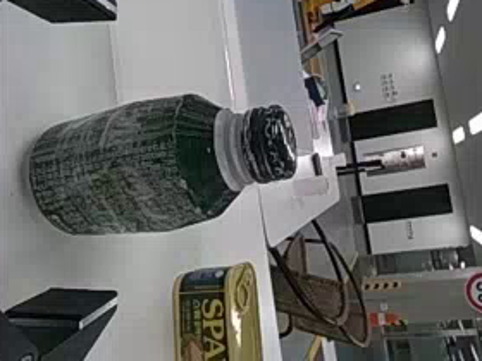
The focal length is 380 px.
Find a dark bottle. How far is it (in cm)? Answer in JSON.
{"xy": [142, 167], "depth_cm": 17.3}
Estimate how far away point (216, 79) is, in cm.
24.7
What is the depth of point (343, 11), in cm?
631.0
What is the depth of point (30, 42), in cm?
20.7
